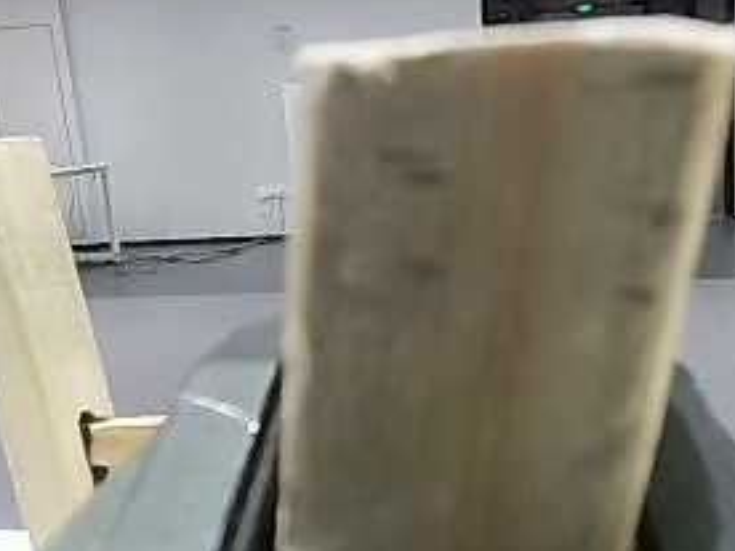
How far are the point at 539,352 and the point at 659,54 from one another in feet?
0.07

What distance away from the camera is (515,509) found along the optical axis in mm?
61

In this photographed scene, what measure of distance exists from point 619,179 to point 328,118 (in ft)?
0.07

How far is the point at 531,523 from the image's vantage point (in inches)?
2.42

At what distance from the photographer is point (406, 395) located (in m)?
0.06

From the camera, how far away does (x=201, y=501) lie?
0.07 m

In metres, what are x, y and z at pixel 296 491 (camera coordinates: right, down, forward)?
(-0.005, 0.017, 0.063)

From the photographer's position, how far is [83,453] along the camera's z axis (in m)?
0.27

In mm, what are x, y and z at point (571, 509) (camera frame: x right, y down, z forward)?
(16, 18, 61)

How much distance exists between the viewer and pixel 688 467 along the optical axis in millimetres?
67

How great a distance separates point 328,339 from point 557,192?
0.065 feet

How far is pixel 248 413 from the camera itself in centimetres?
7.4

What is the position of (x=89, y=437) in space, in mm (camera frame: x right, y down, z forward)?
(-90, 53, 276)

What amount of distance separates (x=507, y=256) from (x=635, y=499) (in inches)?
0.89

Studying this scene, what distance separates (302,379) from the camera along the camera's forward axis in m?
0.06

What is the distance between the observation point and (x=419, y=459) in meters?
0.06
